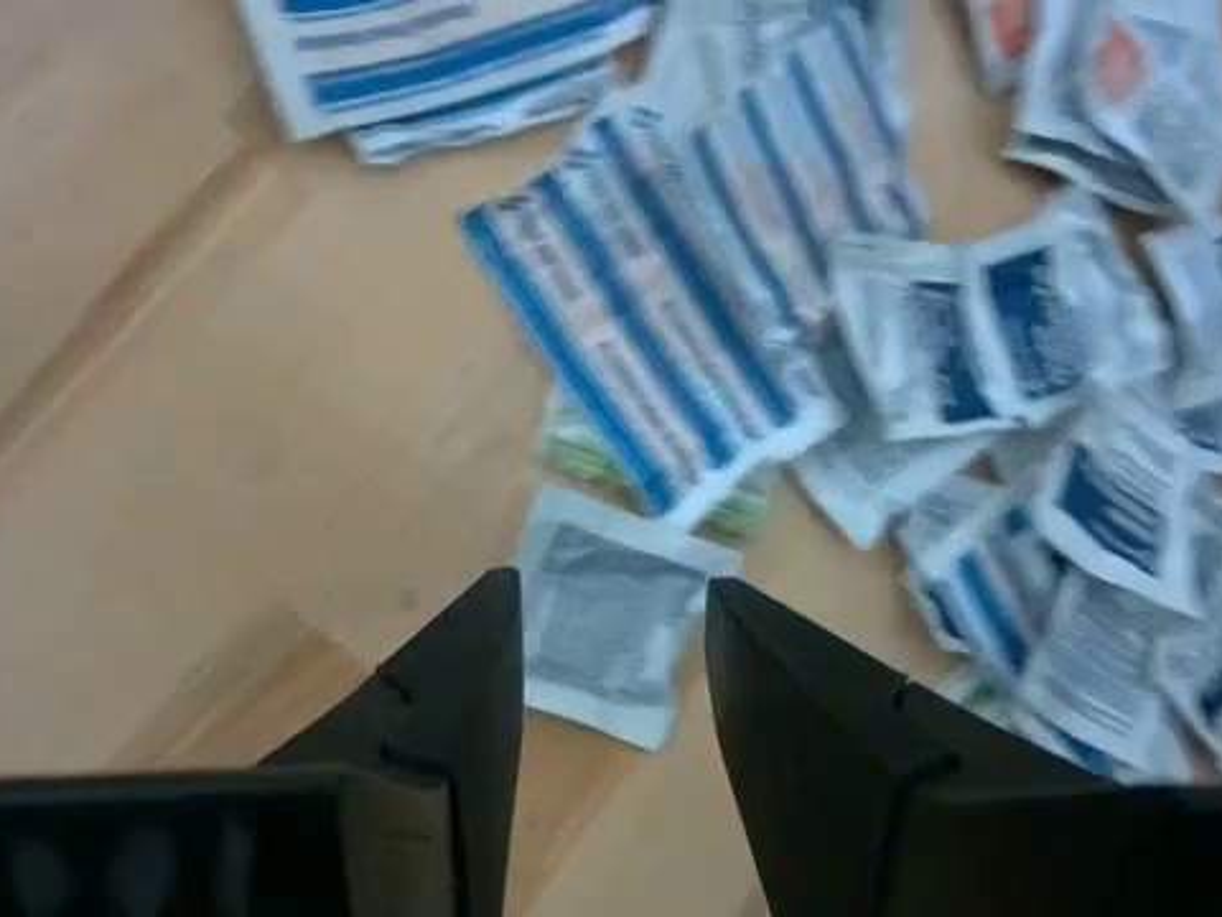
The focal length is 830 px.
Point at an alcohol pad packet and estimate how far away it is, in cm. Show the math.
Location: (619, 571)
Edge pixels: (569, 718), (641, 520)
Apparent span = √((641 − 569)² + (718 − 520)²) = 211 px
Real span ≈ 4.6 cm
Distance = focal length × real span / apparent span = 830 × 4.6 / 211 = 18.1 cm
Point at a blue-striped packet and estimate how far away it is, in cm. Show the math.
Location: (619, 294)
Edge pixels: (550, 169), (754, 467)
Apparent span = √((754 − 550)² + (467 − 169)²) = 361 px
Real span ≈ 7.9 cm
Distance = focal length × real span / apparent span = 830 × 7.9 / 361 = 18.2 cm
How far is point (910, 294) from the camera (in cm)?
19.4
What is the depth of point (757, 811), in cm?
8.8
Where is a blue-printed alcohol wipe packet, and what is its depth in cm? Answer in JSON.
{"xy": [1121, 475], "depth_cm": 20.5}
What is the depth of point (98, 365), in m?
0.155
